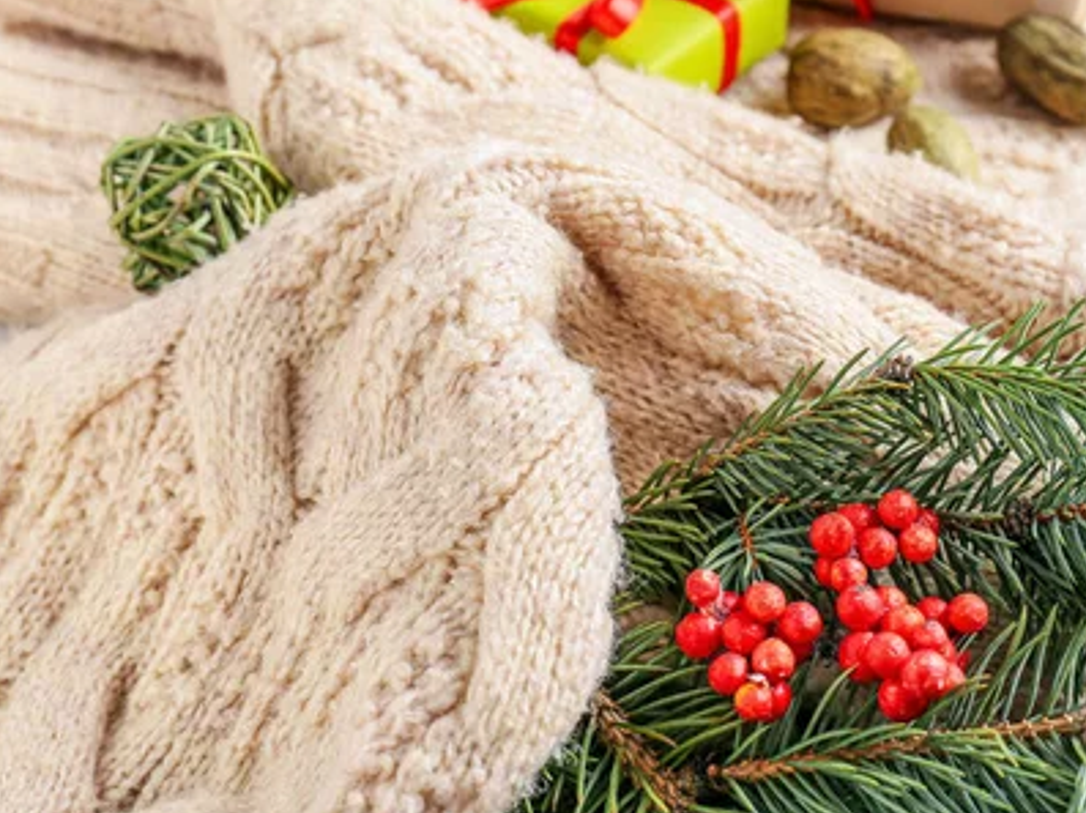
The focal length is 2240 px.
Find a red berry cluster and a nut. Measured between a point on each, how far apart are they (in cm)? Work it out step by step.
Red berry cluster: at (887, 609), depth ≈ 45.0 cm
Nut: at (849, 78), depth ≈ 62.8 cm
Difference across the image ≈ 12.8 cm
Depth difference = 62.8 - 45.0 = 17.8 cm
Distance = √(difference across the image² + depth difference²) = √(12.8² + 17.8²) = 21.9 cm
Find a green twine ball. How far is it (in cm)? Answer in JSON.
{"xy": [190, 195], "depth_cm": 54.4}
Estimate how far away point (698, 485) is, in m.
0.472
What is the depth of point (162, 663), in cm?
48.5
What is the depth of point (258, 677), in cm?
47.7
